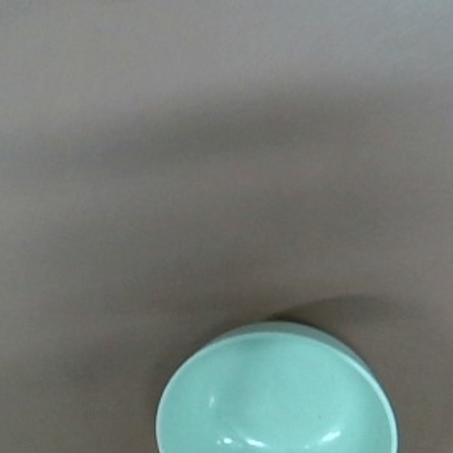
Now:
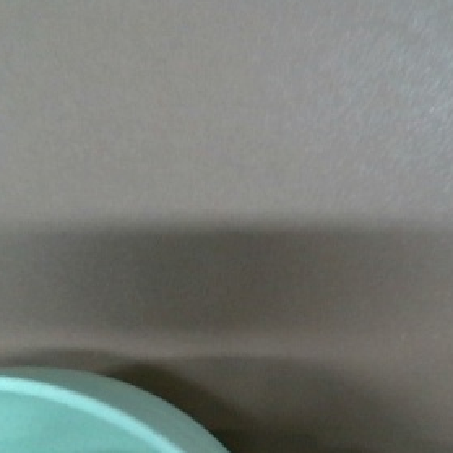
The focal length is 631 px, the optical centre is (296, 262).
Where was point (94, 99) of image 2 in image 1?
[244, 194]
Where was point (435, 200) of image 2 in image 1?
[416, 212]
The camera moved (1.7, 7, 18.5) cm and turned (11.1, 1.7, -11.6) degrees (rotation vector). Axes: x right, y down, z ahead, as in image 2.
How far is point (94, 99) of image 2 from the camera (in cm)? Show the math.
Match in image 1: (244, 194)
Lens distortion: small
Corrected for the turn = (244, 194) rotated by (-11.1, -1.7, 11.6) degrees = (228, 305)
Shift in y = 305 - 99 = 206 px
Pixels from centre = 305 - 262 = 43 px
Depth = (focal length * move down - pixels from centre * move ahead) / shift = (631 * 7 - 43 * 18.5) / 206 = (4417 - 795.5) / 206 = 3621.5 / 206 = 17.6 cm
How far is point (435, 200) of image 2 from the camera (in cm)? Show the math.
Match in image 1: (416, 212)
Lens distortion: small
Corrected for the turn = (416, 212) rotated by (-11.1, -1.7, 11.6) degrees = (393, 357)
Shift in y = 357 - 200 = 157 px
Pixels from centre = 357 - 262 = 95 px
Depth = (focal length * move down - pixels from centre * move ahead) / shift = (631 * 7 - 95 * 18.5) / 157 = (4417 - 1757.5) / 157 = 2659.5 / 157 = 16.9 cm
